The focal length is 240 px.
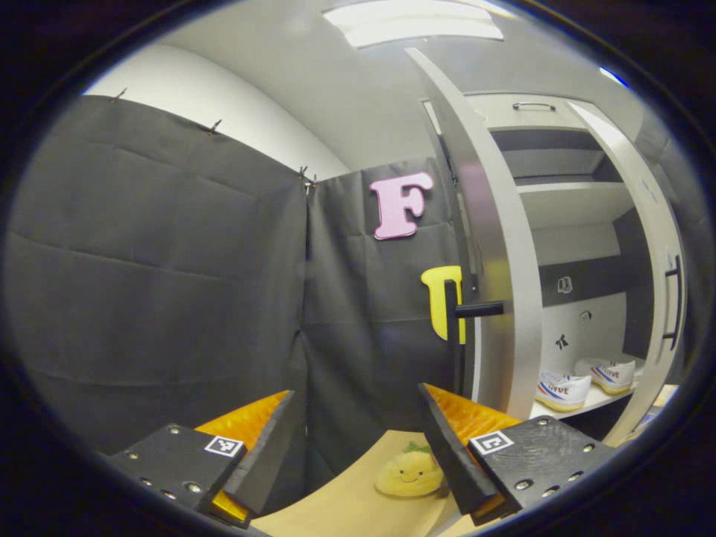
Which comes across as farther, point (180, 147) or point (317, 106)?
point (317, 106)

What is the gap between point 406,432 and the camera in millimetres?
701

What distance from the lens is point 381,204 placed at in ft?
3.331

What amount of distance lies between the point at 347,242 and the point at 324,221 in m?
0.198

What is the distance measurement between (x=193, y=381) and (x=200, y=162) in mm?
894

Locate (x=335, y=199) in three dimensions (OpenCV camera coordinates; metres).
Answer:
(-0.115, -0.398, 1.159)

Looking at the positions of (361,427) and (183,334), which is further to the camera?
(361,427)

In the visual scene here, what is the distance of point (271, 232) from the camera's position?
39.10 inches

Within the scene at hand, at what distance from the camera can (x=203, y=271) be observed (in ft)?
2.244

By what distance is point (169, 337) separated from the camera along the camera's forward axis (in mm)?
515

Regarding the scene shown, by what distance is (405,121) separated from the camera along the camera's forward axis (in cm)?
181.9

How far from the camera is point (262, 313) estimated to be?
0.849 metres

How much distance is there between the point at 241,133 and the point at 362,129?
131.4cm

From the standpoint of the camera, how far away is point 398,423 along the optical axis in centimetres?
75.0

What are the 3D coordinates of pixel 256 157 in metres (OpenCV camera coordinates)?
(-0.492, -0.616, 0.974)

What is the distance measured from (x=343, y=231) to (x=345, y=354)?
2.014 ft
